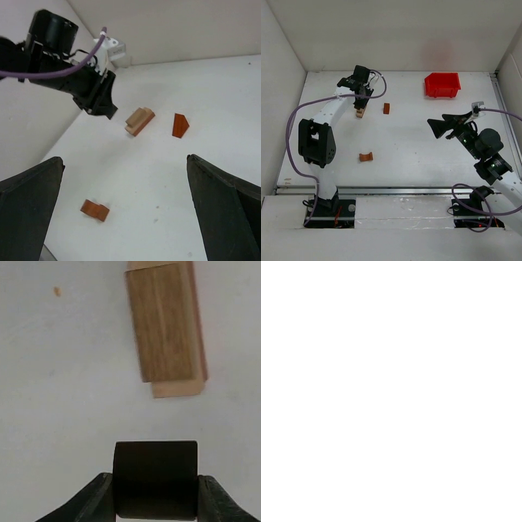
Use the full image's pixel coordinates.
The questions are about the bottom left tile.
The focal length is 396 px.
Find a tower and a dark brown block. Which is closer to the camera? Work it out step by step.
Tower: pixel (166, 312), depth ≈ 20.6 cm
Dark brown block: pixel (155, 478), depth ≈ 13.9 cm
Depths: 13.9 < 20.6
Closer: dark brown block
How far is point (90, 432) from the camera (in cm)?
29.8
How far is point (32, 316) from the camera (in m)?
0.275
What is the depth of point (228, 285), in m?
0.233
